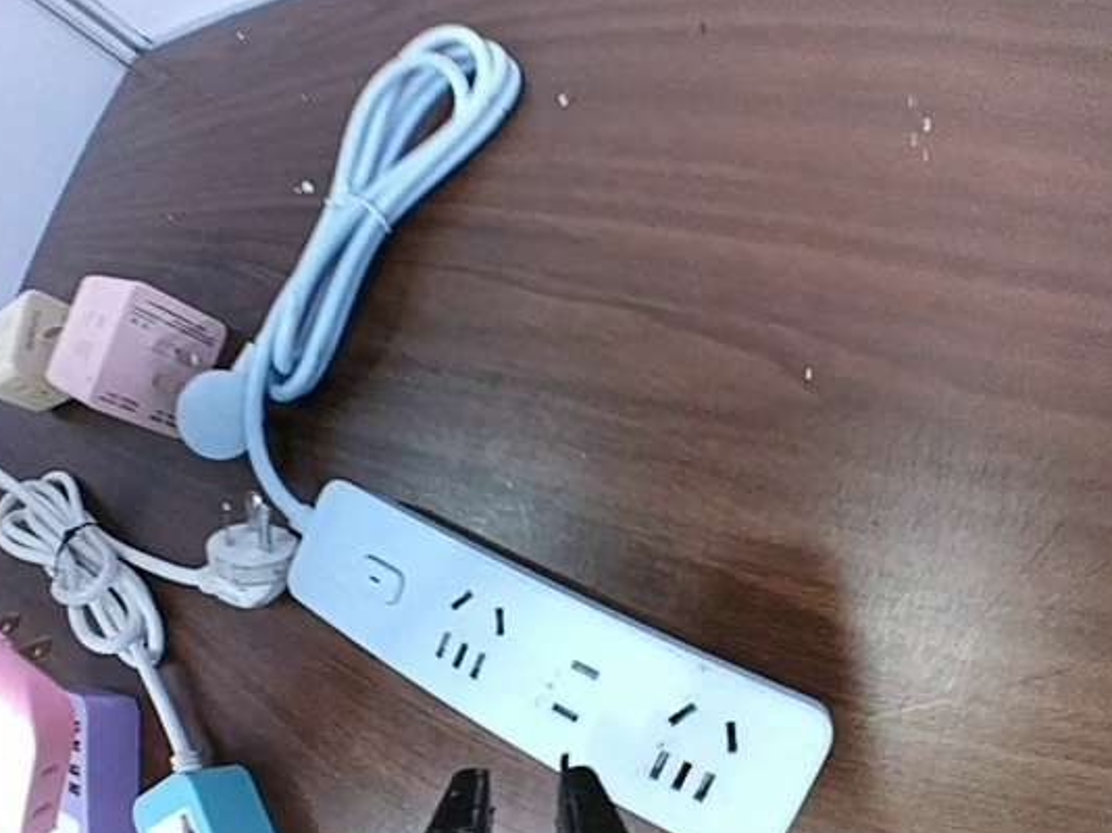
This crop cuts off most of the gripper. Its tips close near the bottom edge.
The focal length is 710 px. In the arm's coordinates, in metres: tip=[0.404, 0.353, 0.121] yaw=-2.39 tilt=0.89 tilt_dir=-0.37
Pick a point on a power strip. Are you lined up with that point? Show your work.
Power strip: pixel (702, 748)
Going straight down, the gripper lands at: (523, 800)
Error right in the picture ≈ 0.006 m
Error up in the picture ≈ 0.000 m
Picture right, in the arm's axes = (cos(yaw), sin(yaw)) = (cos(-2.39), sin(-2.39)) = (-0.731, -0.683)
Picture up, in the arm's axes = (-sin(yaw), cos(yaw)) = (0.683, -0.731)
Move = error right · picture right + error up · picture up = 0.006 · (-0.731, -0.683) + 0.000 · (0.683, -0.731) = (-0.004, -0.004) m
Goal = tip + move = (0.404, 0.353) + (-0.004, -0.004) = (0.400, 0.349) m
Length of the move = √((-0.004)² + (-0.004)²) = 0.006 m
Lined up (within 0.02 m)? 0.006 < 0.02, so yes
